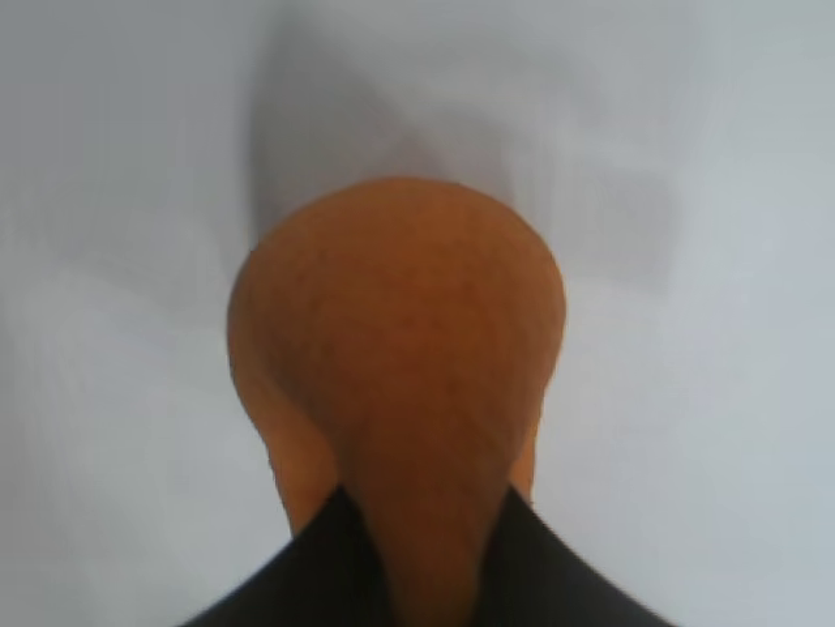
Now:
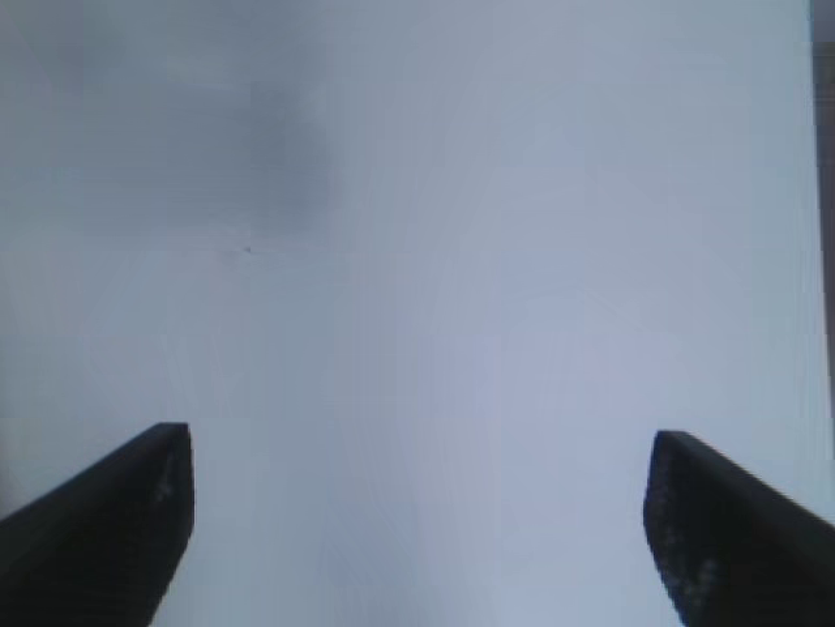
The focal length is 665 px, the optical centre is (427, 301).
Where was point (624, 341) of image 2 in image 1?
out of view
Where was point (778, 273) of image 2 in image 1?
out of view
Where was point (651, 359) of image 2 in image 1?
out of view
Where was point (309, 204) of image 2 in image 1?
out of view
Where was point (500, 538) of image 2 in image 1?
out of view
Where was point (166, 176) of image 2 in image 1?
out of view
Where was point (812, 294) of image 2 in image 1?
out of view
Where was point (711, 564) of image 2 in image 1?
on the gripper
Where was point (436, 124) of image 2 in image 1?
out of view
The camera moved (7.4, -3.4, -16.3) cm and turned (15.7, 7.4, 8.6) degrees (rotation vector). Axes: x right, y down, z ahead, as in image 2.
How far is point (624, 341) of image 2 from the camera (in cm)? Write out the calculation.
Match in image 1: out of view, so can't triangulate
Estimated depth ~ 28.5 cm
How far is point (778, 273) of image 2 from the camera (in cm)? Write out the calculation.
Match in image 1: out of view, so can't triangulate
Estimated depth ~ 28.7 cm
